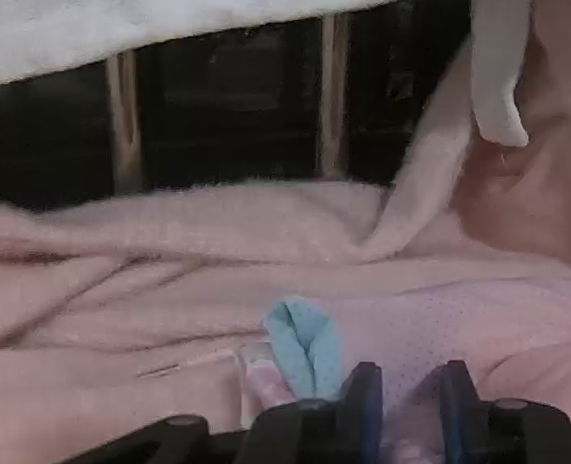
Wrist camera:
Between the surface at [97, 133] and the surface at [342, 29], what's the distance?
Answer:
16.5cm
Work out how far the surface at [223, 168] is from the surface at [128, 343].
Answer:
15.1cm
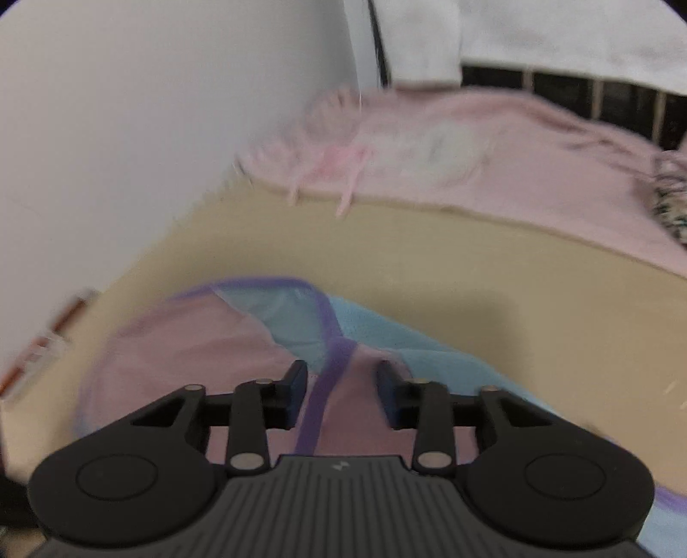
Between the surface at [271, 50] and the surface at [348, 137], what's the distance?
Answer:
22.7cm
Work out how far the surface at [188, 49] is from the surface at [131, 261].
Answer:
30.7cm
